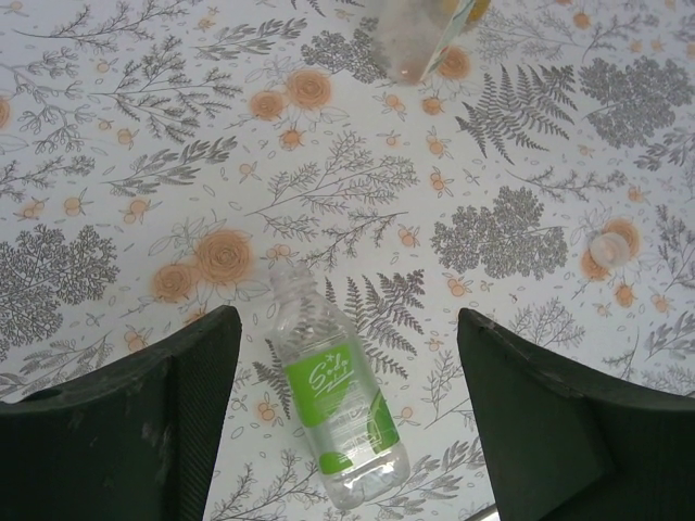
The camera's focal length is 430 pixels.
depth order the point at column 477, row 471 vs the loose pale cap at column 602, row 249 - farther: The loose pale cap at column 602, row 249
the point at column 85, row 201 distance from lens: 328 mm
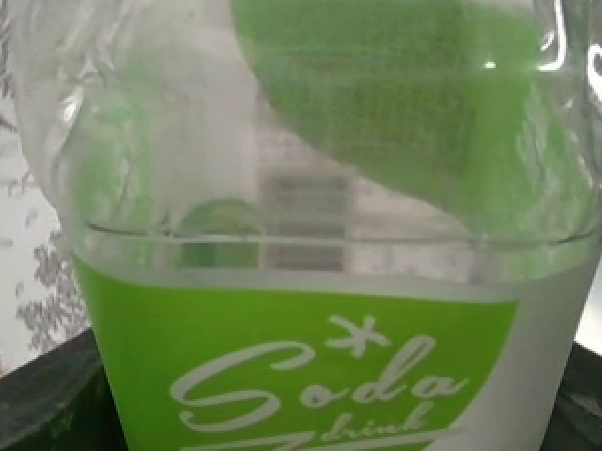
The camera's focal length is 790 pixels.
the green bottle at column 332, row 311 distance from lens: 71 mm
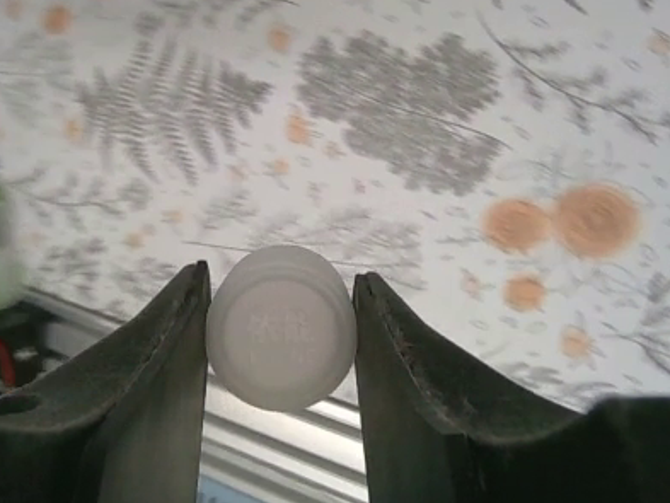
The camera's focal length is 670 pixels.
the pale round cap at column 282, row 323 distance from lens: 135 mm
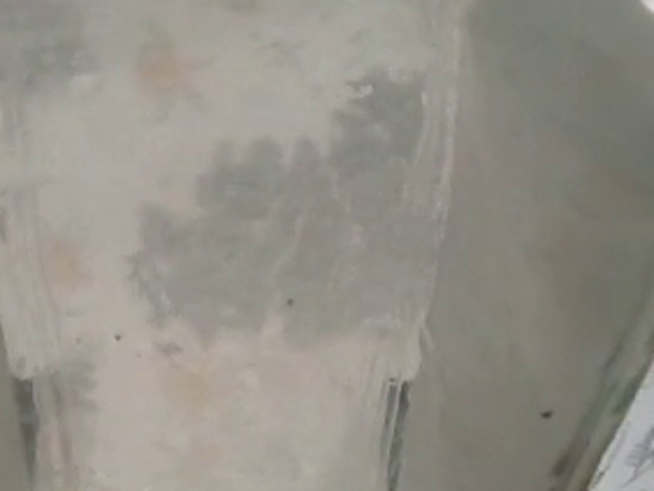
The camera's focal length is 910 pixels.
the point at column 223, row 154 distance from lens: 258 mm
